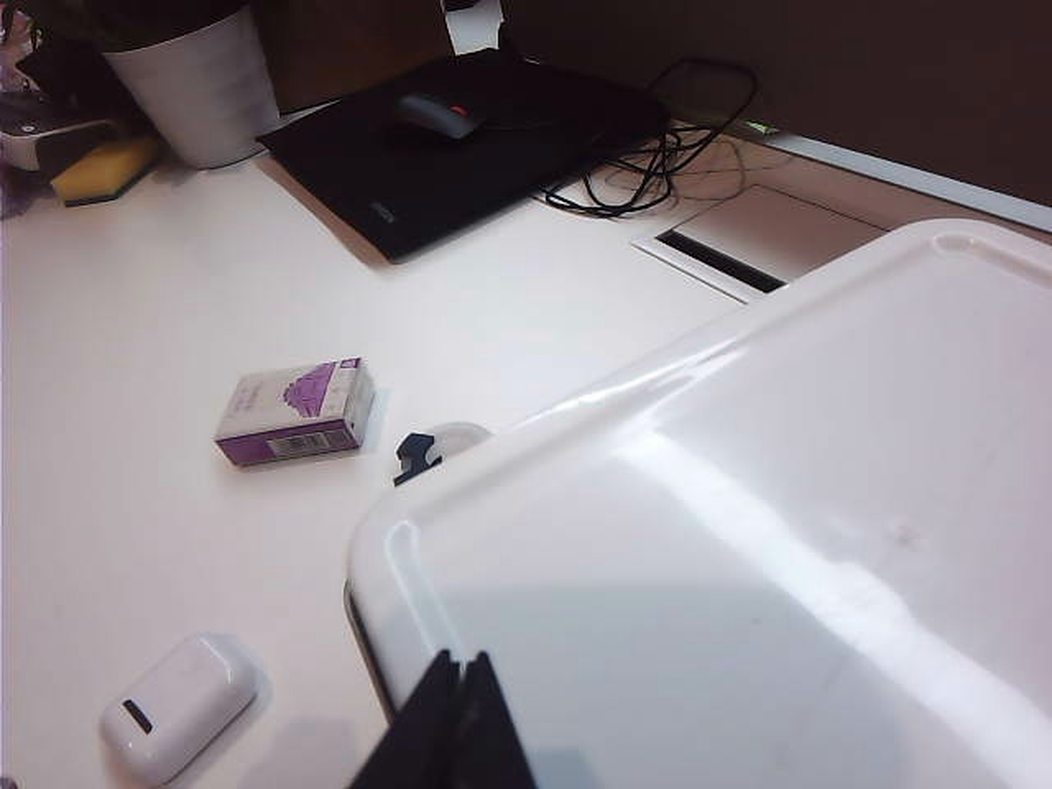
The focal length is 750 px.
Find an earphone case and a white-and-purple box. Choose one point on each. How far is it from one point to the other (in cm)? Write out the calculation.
Earphone case: at (179, 707), depth ≈ 29.0 cm
White-and-purple box: at (295, 411), depth ≈ 40.9 cm
Gap across the image ≈ 11.1 cm
Depth gap = 40.9 − 29.0 = 11.9 cm
Total distance = √(gap across the image² + depth gap²) = √(11.1² + 11.9²) = 16.3 cm
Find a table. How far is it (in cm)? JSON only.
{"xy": [150, 493], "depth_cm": 42.5}
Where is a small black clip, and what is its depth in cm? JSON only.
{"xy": [410, 451], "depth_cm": 37.7}
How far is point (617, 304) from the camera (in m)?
0.470
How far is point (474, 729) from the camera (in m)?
0.085
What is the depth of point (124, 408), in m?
0.499
